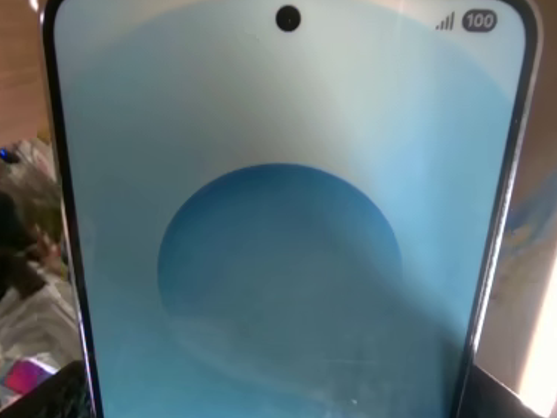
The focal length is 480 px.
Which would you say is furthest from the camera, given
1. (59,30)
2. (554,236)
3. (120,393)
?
(554,236)

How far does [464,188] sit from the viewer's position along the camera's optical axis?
75mm

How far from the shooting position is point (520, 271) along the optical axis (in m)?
2.597

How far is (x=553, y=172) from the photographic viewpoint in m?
0.898

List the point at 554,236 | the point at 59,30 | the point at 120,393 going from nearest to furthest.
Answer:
the point at 59,30
the point at 120,393
the point at 554,236

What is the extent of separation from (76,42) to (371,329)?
0.214 ft

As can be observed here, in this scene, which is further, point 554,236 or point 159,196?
point 554,236

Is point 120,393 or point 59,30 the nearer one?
point 59,30

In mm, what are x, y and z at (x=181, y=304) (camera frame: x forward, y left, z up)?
(82, 17, -16)

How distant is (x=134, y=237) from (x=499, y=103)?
2.36 inches

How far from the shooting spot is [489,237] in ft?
0.254

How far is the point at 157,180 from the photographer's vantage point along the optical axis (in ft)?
0.247

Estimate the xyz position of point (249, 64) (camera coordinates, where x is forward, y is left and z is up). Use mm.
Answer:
(70, 4, 21)

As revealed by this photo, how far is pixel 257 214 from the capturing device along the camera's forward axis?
0.252ft

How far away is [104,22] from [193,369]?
5.9 centimetres

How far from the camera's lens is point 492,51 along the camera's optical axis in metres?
0.068

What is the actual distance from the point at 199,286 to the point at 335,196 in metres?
0.027

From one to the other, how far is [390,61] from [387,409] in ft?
0.203

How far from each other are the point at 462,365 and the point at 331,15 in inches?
2.49

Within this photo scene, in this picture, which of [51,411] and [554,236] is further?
[554,236]

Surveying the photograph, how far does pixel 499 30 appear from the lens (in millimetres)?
67

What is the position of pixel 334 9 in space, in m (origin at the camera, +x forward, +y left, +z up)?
(0.067, -0.008, 0.028)

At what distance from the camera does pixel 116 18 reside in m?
0.068
